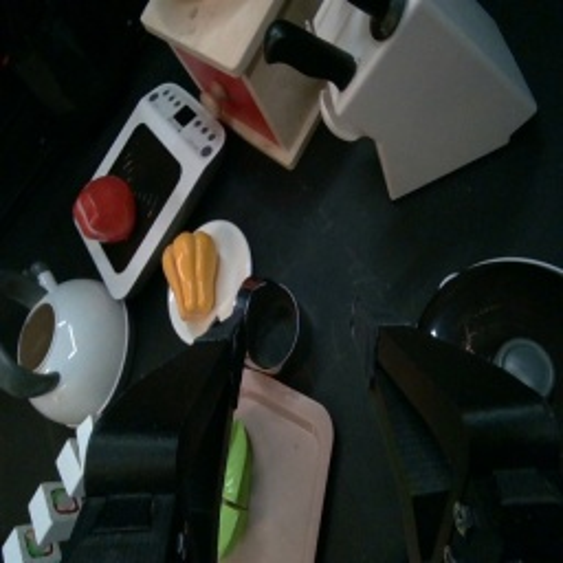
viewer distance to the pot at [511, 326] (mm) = 231
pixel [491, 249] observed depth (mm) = 259
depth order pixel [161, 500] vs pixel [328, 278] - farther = pixel [328, 278]
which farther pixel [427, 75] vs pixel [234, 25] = pixel [234, 25]
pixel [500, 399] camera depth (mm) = 74
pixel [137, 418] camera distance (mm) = 76
